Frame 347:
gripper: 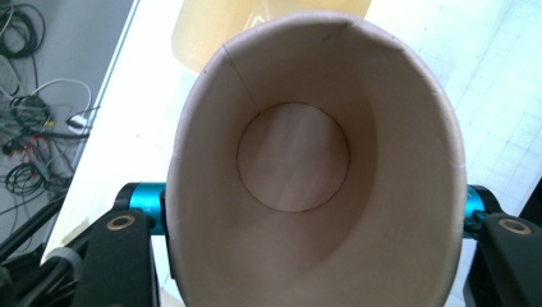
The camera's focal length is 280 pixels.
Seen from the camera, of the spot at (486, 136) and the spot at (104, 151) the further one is the spot at (104, 151).
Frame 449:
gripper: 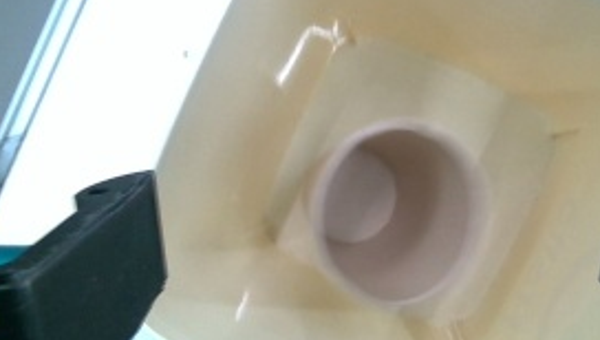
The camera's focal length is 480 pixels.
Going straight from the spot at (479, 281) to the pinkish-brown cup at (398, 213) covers 62 millimeters.
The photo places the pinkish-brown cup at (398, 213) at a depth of 286 millimeters.
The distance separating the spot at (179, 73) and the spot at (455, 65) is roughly 175 millimeters.
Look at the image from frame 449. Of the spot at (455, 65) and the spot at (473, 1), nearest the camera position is the spot at (473, 1).
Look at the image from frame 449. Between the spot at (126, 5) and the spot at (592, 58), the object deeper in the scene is the spot at (126, 5).
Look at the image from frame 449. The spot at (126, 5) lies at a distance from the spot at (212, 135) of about 198 millimeters.
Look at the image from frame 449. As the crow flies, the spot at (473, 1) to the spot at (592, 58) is 49 millimeters.
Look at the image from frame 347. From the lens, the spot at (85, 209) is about 439 millimeters away.
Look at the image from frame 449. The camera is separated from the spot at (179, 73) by 321 millimeters.
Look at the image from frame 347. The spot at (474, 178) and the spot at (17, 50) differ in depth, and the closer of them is the spot at (474, 178).
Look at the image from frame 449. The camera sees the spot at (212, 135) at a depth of 185 millimeters.
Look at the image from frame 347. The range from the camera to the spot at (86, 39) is 1170 millimeters.
